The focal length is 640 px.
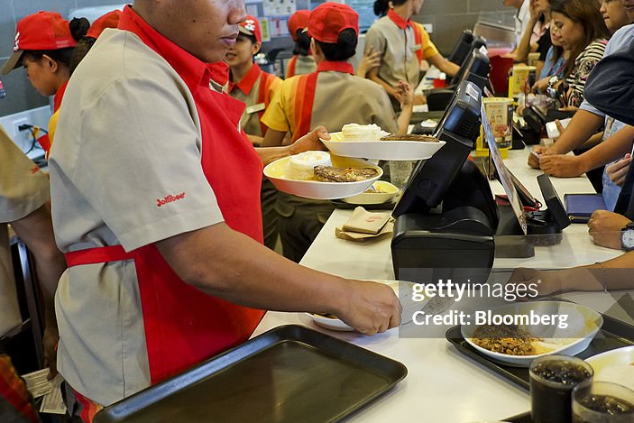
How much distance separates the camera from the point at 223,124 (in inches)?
54.2

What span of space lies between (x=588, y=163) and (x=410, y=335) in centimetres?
170

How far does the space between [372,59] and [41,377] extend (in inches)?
164

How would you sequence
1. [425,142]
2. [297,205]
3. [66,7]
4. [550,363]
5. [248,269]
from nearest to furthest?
[550,363]
[248,269]
[425,142]
[297,205]
[66,7]

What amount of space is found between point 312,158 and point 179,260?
74 cm

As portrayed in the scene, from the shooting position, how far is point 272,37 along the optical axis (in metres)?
7.26

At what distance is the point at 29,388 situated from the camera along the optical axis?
1705mm

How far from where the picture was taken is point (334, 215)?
2.44 metres

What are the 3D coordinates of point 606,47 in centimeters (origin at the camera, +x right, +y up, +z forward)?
(152, 86, 338)

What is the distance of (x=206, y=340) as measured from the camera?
1.36m

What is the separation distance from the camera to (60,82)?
9.92ft

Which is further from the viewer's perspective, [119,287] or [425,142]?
[425,142]

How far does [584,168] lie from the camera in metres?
2.76

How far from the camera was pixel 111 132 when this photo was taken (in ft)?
3.62

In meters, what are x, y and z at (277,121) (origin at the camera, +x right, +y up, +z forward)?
(-0.21, 0.48, 3.38)

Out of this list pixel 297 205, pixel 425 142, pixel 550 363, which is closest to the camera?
pixel 550 363

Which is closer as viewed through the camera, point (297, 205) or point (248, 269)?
point (248, 269)

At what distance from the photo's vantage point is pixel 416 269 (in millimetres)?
1633

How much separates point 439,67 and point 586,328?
521cm

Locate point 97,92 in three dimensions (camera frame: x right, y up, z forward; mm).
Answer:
(-386, 210, 1120)

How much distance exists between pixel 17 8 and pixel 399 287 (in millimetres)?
3501

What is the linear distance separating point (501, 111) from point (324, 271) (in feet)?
5.25

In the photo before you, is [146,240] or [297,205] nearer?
[146,240]
